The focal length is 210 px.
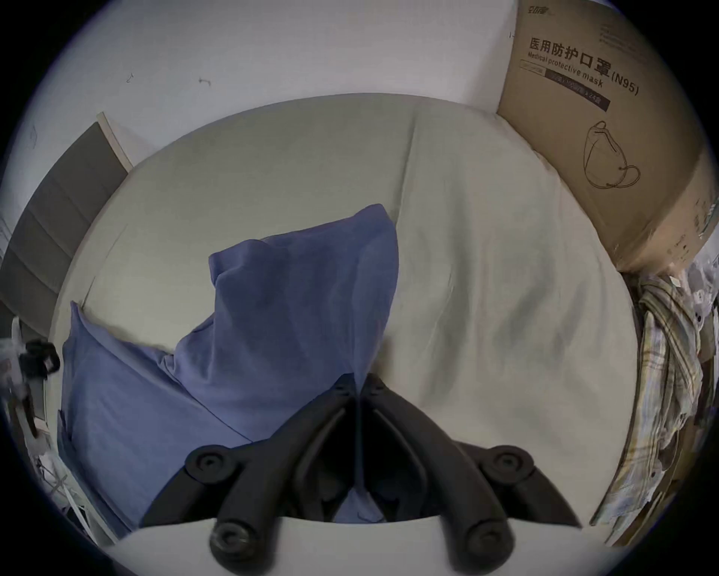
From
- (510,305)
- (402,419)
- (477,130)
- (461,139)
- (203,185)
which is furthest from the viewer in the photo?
(477,130)

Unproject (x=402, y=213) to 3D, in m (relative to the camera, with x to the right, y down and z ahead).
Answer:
(0.040, -0.070, 0.187)

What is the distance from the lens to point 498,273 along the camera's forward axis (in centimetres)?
15.6

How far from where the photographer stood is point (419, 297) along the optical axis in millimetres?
148

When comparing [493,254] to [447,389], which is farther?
[493,254]

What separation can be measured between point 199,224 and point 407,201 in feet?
0.78

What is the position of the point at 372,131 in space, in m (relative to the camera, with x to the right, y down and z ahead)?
(0.021, -0.249, 0.280)

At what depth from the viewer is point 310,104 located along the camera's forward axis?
392 millimetres

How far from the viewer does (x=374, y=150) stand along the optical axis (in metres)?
0.24

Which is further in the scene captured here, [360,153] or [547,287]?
[360,153]

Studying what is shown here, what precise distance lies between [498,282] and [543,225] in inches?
5.13

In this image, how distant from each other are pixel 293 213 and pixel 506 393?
23.5 centimetres

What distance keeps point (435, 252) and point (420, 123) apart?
0.31 m

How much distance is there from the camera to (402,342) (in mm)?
134

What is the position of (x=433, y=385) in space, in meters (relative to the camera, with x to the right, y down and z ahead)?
(0.047, 0.061, 0.120)

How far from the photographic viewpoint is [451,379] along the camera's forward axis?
12.1cm

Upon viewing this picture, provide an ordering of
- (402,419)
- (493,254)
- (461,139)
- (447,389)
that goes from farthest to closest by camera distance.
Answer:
(461,139) > (493,254) > (447,389) > (402,419)

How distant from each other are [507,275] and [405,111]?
402 mm

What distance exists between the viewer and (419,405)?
0.12m

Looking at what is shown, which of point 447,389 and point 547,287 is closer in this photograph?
point 447,389

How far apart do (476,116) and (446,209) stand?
17.52 inches

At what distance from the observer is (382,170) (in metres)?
0.22

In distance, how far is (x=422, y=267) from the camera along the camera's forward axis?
160 mm
